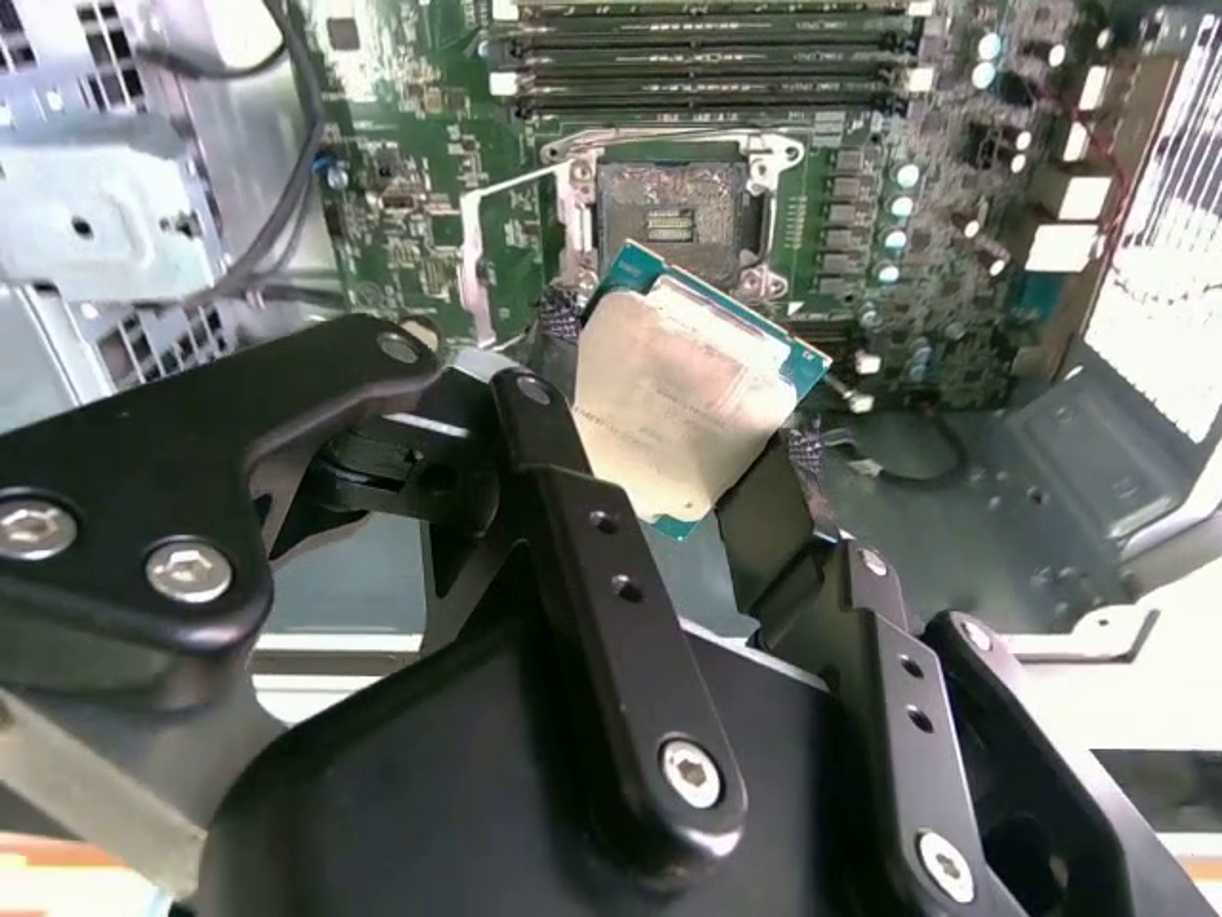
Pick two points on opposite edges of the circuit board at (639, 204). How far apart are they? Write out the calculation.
True size: about 28.4 cm
Edges: (325, 204), (1026, 204)
Size in the image = 1026 - 325 = 701 px
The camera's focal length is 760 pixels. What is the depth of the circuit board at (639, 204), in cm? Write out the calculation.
Distance from the camera = focal length * true size / size in the image = 760 * 28.4 / 701 = 30.8 cm
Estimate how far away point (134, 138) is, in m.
0.227
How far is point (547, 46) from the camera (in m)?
0.271
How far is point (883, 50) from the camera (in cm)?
27.0
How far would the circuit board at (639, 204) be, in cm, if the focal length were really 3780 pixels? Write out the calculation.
Distance from the camera = focal length * true size / size in the image = 3780 * 28.4 / 701 = 153.1 cm
